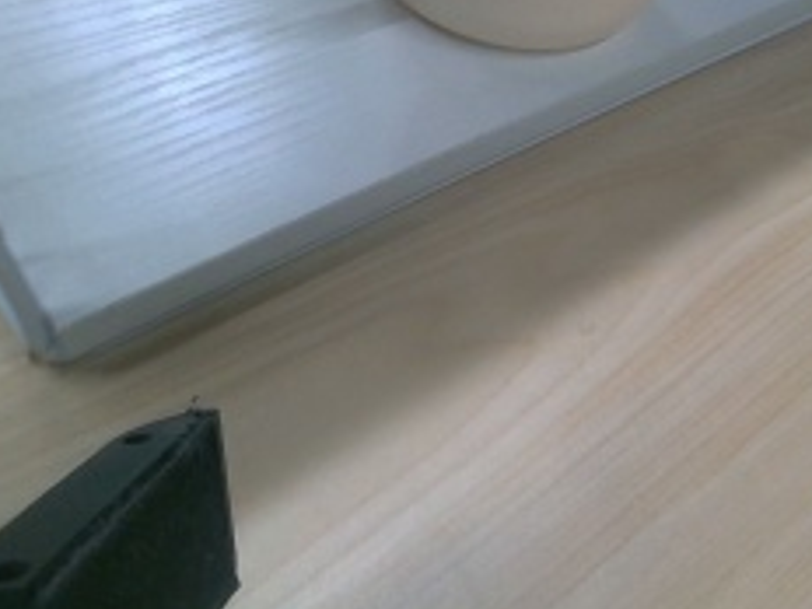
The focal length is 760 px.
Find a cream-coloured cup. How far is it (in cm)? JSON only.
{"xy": [519, 12], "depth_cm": 19.8}
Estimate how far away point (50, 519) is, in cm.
6.9
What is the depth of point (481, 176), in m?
0.204
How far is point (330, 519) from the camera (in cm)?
14.7
